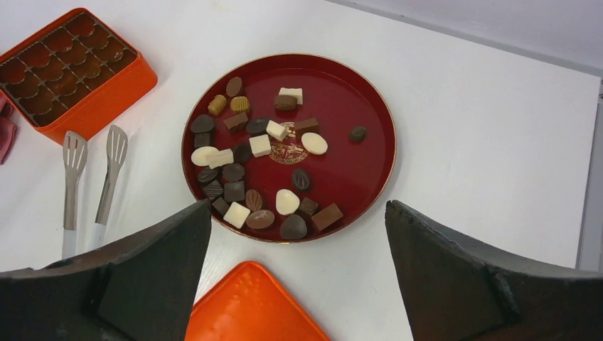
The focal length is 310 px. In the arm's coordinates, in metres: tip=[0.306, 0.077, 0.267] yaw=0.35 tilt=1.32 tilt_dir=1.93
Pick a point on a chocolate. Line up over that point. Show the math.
Chocolate: at (294, 229)
Spot straight below the gripper: (310, 270)
Error right in the image: about -0.019 m
Error up in the image: about 0.047 m
Image right, in the arm's axes = (cos(yaw), sin(yaw)) = (cos(0.35), sin(0.35)) = (0.939, 0.343)
Image up, in the arm's axes = (-sin(yaw), cos(yaw)) = (-0.343, 0.939)
Move = error right * image right + error up * image up = -0.019 * (0.939, 0.343) + 0.047 * (-0.343, 0.939) = (-0.034, 0.038) m
Target = tip + move = (0.306, 0.077) + (-0.034, 0.038) = (0.272, 0.115) m
Distance to move = sqrt((-0.034)^2 + 0.038^2) = 0.051 m
Lined up already (within 0.02 m)? 0.051 >= 0.02, so no
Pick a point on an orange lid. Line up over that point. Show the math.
Orange lid: at (247, 309)
Spot straight below the gripper: (310, 270)
Error right in the image: about -0.076 m
Error up in the image: about -0.044 m
Image right, in the arm's axes = (cos(yaw), sin(yaw)) = (cos(0.35), sin(0.35)) = (0.939, 0.343)
Image up, in the arm's axes = (-sin(yaw), cos(yaw)) = (-0.343, 0.939)
Move = error right * image right + error up * image up = -0.076 * (0.939, 0.343) + (-0.044) * (-0.343, 0.939) = (-0.056, -0.067) m
Target = tip + move = (0.306, 0.077) + (-0.056, -0.067) = (0.250, 0.010) m
Distance to move = sqrt((-0.056)^2 + (-0.067)^2) = 0.087 m
Lined up already (within 0.02 m)? 0.087 >= 0.02, so no
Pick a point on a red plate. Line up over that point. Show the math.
Red plate: at (348, 172)
Spot straight below the gripper: (310, 270)
Error right in the image: about 0.055 m
Error up in the image: about 0.130 m
Image right, in the arm's axes = (cos(yaw), sin(yaw)) = (cos(0.35), sin(0.35)) = (0.939, 0.343)
Image up, in the arm's axes = (-sin(yaw), cos(yaw)) = (-0.343, 0.939)
Move = error right * image right + error up * image up = 0.055 * (0.939, 0.343) + 0.130 * (-0.343, 0.939) = (0.007, 0.141) m
Target = tip + move = (0.306, 0.077) + (0.007, 0.141) = (0.313, 0.218) m
Distance to move = sqrt(0.007^2 + 0.141^2) = 0.141 m
Lined up already (within 0.02 m)? 0.141 >= 0.02, so no
